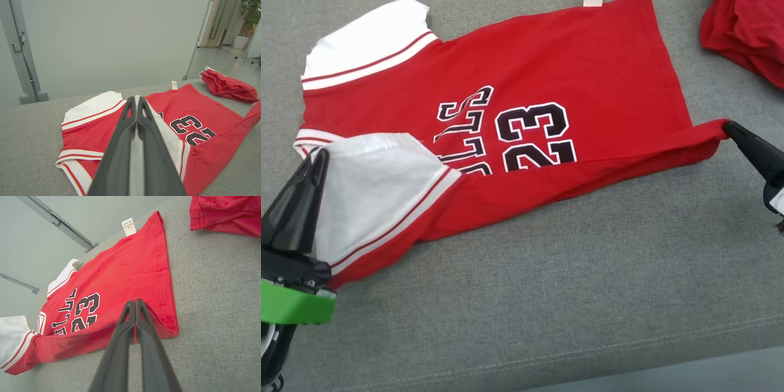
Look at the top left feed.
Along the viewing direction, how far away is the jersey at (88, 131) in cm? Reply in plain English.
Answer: I'd say 24.5 centimetres.
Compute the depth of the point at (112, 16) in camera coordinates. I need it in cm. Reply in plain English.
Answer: Around 57.2 centimetres.
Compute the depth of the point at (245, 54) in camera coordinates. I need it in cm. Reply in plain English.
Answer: It's about 271.2 centimetres away.
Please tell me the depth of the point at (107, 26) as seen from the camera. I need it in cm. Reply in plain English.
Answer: The depth is 58.4 centimetres.
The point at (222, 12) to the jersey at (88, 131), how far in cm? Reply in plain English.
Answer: Somewhere around 436.0 centimetres.
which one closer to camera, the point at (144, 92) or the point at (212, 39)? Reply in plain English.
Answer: Should be the point at (144, 92).
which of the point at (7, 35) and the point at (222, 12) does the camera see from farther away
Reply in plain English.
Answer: The point at (222, 12) sits farther back.
